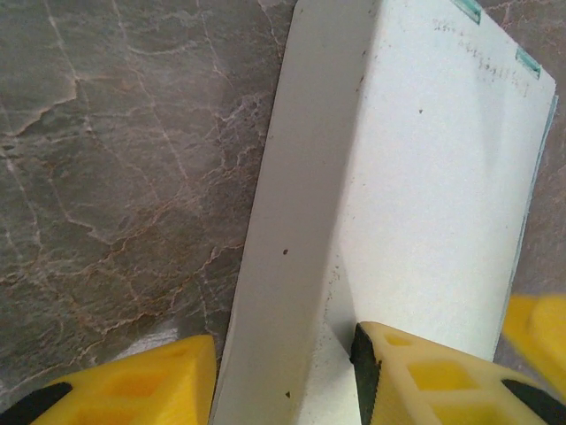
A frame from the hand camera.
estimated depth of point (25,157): 8.0 cm
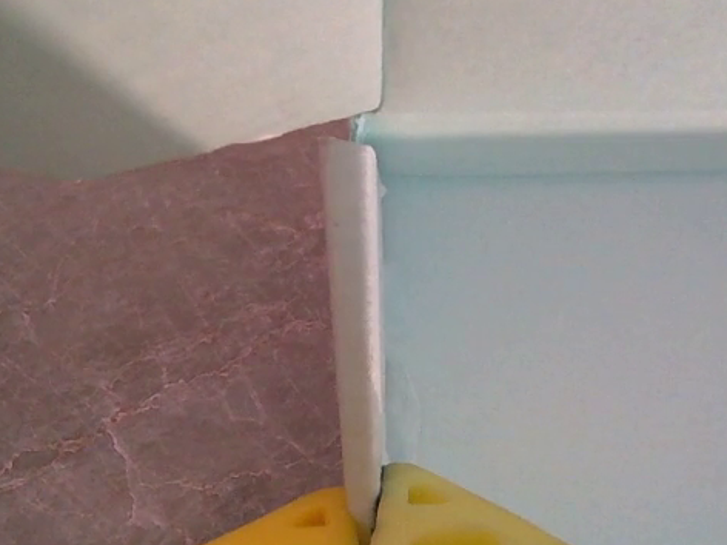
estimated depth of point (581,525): 12.1 cm
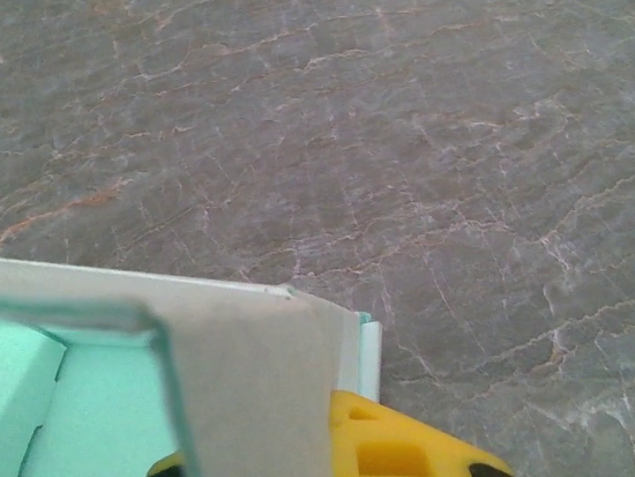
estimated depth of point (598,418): 16.2 cm
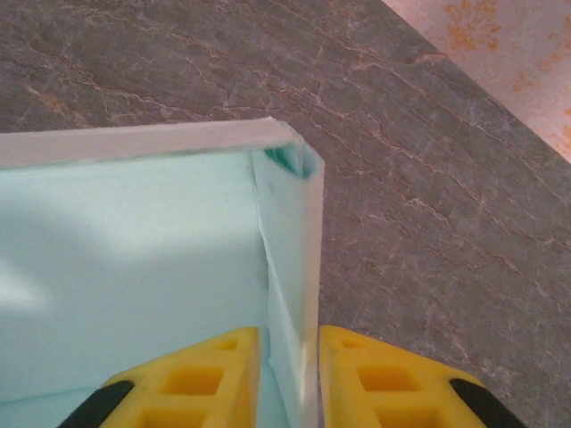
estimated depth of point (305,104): 30.1 cm
